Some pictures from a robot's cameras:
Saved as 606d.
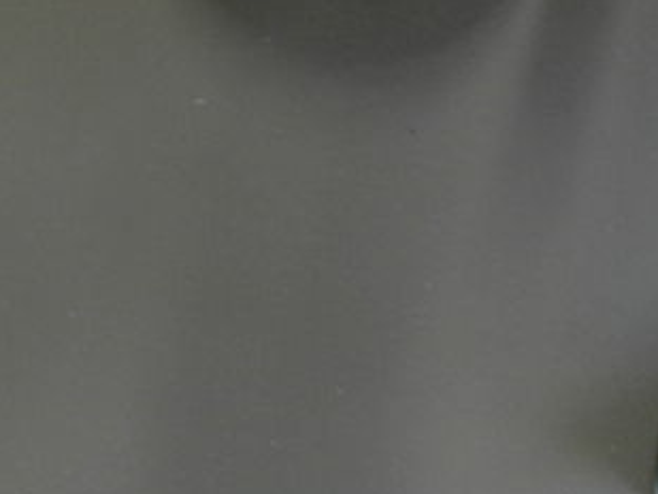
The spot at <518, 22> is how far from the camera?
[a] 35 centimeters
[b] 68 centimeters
[a] 35 centimeters
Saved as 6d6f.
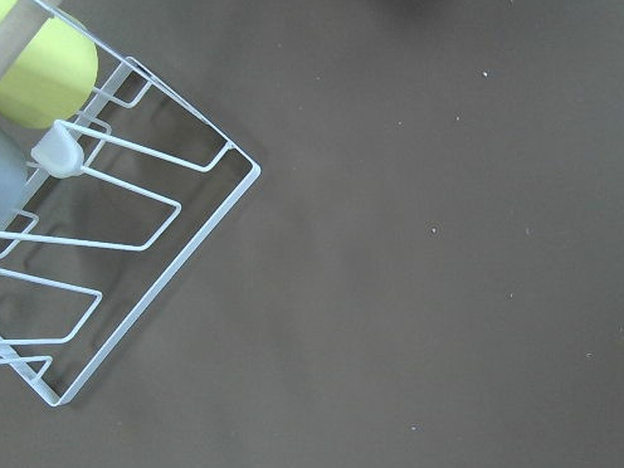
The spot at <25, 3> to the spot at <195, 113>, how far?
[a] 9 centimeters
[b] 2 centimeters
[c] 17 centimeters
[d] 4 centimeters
[c] 17 centimeters
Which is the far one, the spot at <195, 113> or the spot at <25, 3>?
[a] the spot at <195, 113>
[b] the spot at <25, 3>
[a] the spot at <195, 113>
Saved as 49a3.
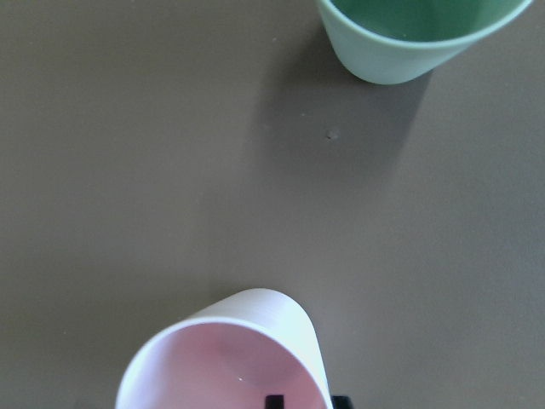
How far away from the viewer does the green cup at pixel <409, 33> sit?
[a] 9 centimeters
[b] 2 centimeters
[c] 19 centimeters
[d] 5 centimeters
[c] 19 centimeters
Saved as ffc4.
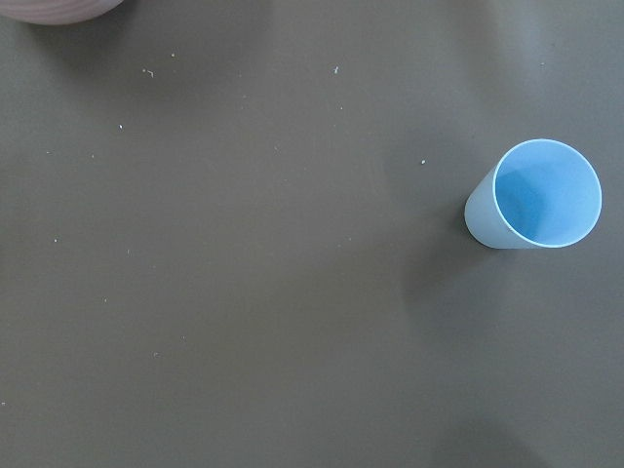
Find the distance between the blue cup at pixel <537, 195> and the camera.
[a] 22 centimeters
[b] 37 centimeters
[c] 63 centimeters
[b] 37 centimeters
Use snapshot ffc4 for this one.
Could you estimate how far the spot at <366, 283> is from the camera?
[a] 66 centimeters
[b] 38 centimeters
[b] 38 centimeters
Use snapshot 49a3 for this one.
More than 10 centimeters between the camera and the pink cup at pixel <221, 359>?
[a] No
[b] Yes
[b] Yes
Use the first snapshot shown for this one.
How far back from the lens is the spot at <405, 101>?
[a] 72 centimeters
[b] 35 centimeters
[b] 35 centimeters
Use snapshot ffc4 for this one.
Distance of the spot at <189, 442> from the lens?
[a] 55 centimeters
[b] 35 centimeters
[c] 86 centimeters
[b] 35 centimeters
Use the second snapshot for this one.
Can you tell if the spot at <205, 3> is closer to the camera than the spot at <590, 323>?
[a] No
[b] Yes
[a] No
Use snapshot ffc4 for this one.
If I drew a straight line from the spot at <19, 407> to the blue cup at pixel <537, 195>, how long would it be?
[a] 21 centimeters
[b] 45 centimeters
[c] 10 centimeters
[b] 45 centimeters
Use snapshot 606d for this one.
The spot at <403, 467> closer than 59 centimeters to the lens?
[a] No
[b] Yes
[b] Yes
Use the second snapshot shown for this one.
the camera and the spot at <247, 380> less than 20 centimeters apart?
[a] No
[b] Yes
[a] No
